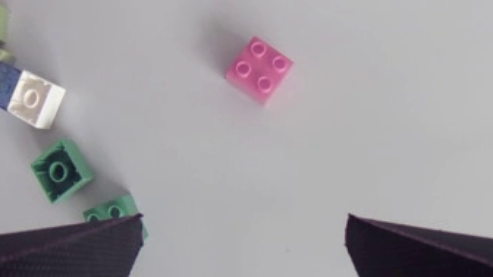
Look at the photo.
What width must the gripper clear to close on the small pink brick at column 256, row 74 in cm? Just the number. 3.0
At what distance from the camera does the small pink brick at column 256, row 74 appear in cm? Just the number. 20.1
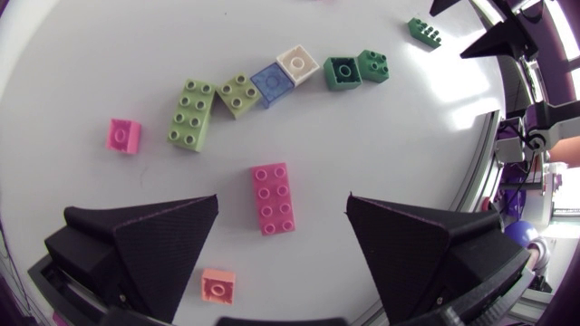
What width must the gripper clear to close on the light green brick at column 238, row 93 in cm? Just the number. 3.0
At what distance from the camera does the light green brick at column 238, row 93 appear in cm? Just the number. 17.8
